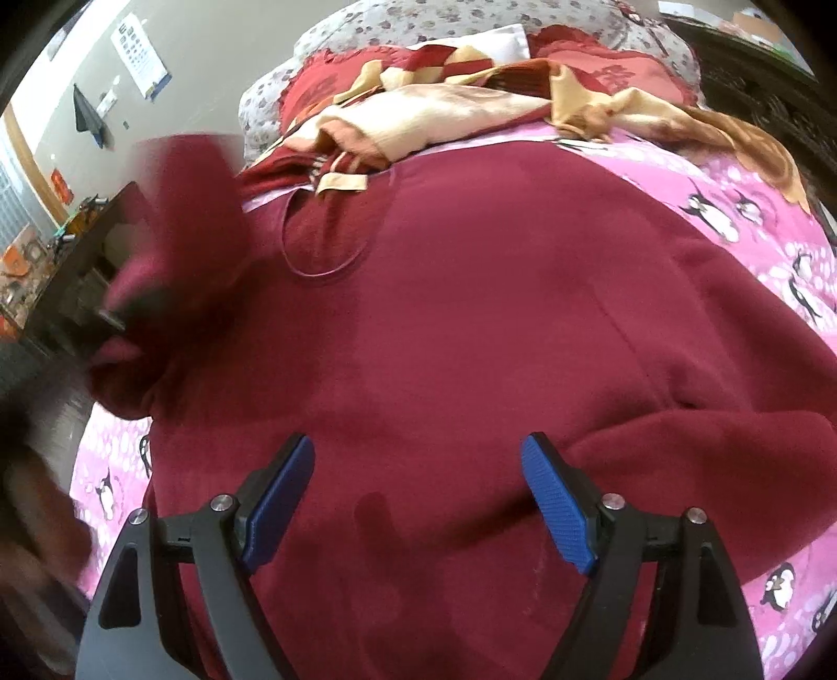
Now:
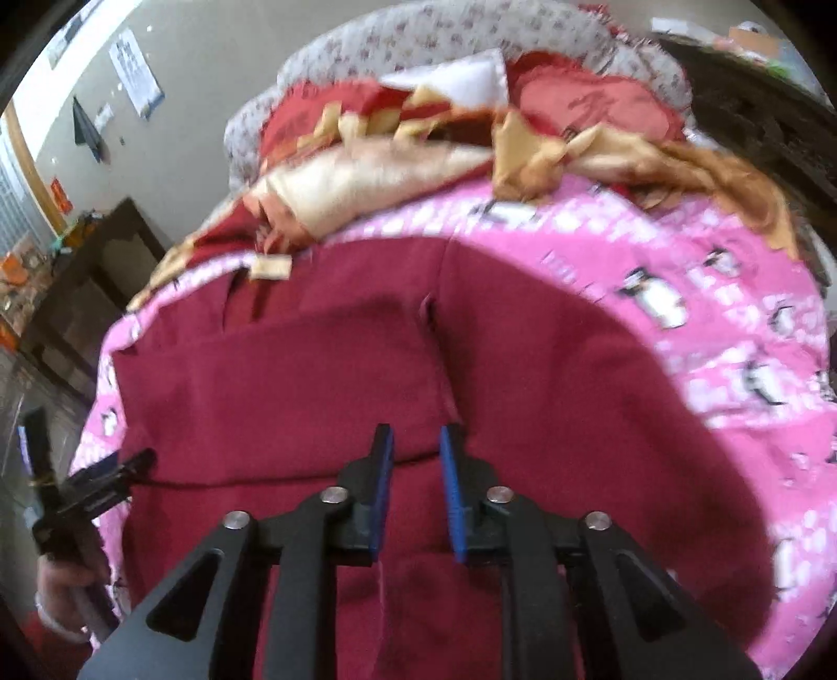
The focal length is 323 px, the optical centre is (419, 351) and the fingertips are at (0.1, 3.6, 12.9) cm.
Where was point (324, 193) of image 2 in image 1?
[398, 118]
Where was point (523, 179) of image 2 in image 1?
[586, 118]
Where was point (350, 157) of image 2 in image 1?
[417, 92]
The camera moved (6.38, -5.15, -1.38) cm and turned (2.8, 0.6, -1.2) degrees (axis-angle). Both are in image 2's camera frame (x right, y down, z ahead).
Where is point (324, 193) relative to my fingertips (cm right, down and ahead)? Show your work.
In image 1: (398, 118)
Lens distortion: too large to triangulate
Estimated depth ≈ 24.3 cm
Right of the camera ≈ -8.1 cm
Down from the camera ≈ -13.4 cm
From the fingertips = (right, down, depth) − fingertips = (-8.1, -13.4, 24.3) − (0.1, 3.6, 12.9) = (-8.2, -17.0, 11.4) cm
Between the fingers? no
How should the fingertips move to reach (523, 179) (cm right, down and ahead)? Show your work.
In image 1: (586, 118)
Lens distortion: too large to triangulate
Estimated depth ≈ 21.5 cm
Right of the camera ≈ 8.0 cm
Down from the camera ≈ -13.3 cm
From the fingertips = (right, down, depth) − fingertips = (8.0, -13.3, 21.5) − (0.1, 3.6, 12.9) = (7.9, -16.9, 8.6) cm
Between the fingers? no
